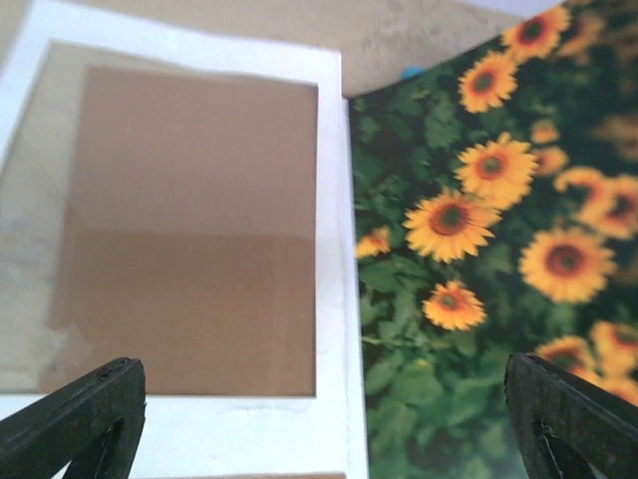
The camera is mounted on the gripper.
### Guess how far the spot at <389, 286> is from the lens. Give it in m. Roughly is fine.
0.34 metres

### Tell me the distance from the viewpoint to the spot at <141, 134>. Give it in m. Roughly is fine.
0.34 metres

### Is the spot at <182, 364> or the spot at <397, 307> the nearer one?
The spot at <182, 364>

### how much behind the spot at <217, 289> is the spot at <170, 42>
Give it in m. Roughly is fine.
0.08 metres

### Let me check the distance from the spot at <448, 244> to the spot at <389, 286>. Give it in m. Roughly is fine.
0.06 metres

